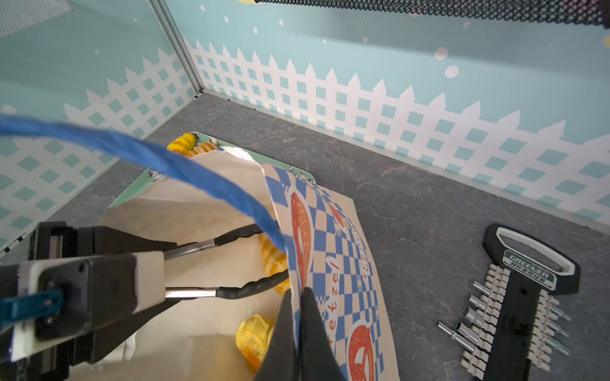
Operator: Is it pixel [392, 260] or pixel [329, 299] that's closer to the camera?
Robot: Going with pixel [329, 299].
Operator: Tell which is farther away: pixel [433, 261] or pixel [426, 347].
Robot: Pixel [433, 261], it's more distant.
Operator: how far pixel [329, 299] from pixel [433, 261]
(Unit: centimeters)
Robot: The distance is about 38.1 cm.
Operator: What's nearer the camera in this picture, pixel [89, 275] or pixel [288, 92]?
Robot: It looks like pixel [89, 275] is nearer.
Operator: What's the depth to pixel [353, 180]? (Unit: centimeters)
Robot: Approximately 51.1 cm.
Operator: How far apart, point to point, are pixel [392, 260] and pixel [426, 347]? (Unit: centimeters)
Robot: Looks like 12.7 cm.
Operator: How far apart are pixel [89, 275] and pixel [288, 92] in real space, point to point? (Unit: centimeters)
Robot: Roughly 60.7 cm in a straight line.
